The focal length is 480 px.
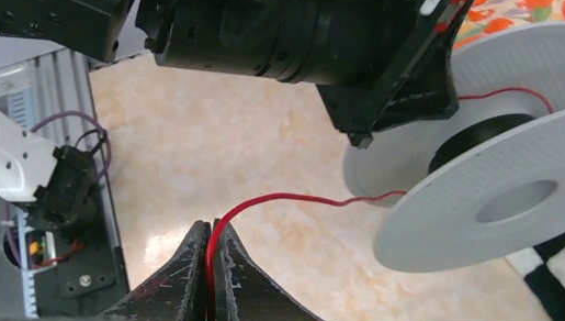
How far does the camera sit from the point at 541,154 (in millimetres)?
279

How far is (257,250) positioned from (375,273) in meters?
0.142

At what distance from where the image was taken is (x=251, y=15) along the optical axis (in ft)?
0.628

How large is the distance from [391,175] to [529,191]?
0.294ft

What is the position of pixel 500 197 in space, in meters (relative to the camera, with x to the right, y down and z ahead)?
(0.139, 0.024, 0.321)

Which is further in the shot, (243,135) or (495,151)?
(243,135)

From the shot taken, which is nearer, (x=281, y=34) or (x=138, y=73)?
(x=281, y=34)

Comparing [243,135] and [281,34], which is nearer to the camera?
[281,34]

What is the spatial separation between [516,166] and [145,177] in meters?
0.473

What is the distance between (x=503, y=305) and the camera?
0.554 metres

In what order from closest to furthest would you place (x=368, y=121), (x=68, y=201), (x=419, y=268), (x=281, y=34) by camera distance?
(x=281, y=34) → (x=368, y=121) → (x=419, y=268) → (x=68, y=201)

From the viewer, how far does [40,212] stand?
46.8 cm

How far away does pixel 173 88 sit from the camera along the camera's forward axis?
70.2cm

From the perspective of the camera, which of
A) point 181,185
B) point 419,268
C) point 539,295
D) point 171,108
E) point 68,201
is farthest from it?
point 171,108

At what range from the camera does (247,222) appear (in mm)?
601

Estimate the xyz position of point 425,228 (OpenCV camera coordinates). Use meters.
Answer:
(0.093, 0.044, 0.325)

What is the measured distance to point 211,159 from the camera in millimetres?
644

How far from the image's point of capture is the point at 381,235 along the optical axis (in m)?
0.317

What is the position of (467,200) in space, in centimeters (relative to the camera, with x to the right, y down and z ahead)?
(11.1, 2.4, 30.3)

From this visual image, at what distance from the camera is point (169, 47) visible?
0.666 ft

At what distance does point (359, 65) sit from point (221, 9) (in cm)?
7.9

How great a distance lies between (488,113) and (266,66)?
18.0 centimetres

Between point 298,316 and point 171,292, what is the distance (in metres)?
0.025
